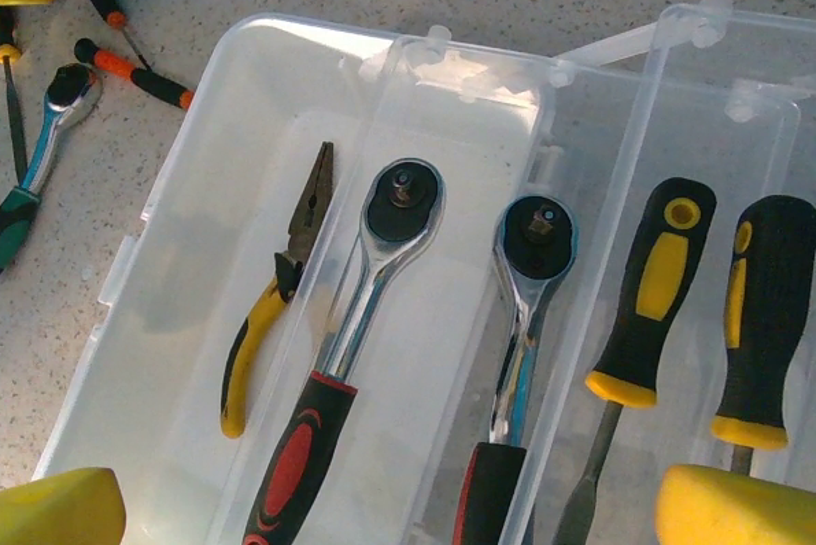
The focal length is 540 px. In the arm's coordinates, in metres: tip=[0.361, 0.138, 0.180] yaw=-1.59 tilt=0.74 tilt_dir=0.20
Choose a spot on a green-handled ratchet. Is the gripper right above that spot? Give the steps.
Green-handled ratchet: pixel (21, 194)
Going straight down, the gripper lands at: (457, 457)
Error right in the image ~ -0.260 m
Error up in the image ~ 0.156 m
Image right, in the arm's axes = (cos(yaw), sin(yaw)) = (cos(-1.59), sin(-1.59)) = (-0.019, -1.000)
Image up, in the arm's axes = (-sin(yaw), cos(yaw)) = (1.000, -0.019)
Move = error right * image right + error up * image up = -0.260 * (-0.019, -1.000) + 0.156 * (1.000, -0.019) = (0.161, 0.257) m
New position = tip + move = (0.361, 0.138) + (0.161, 0.257) = (0.522, 0.395) m
Distance to move = sqrt(0.161**2 + 0.257**2) = 0.303 m
Lined up (within 0.02 m)? 0.303 >= 0.02, so no
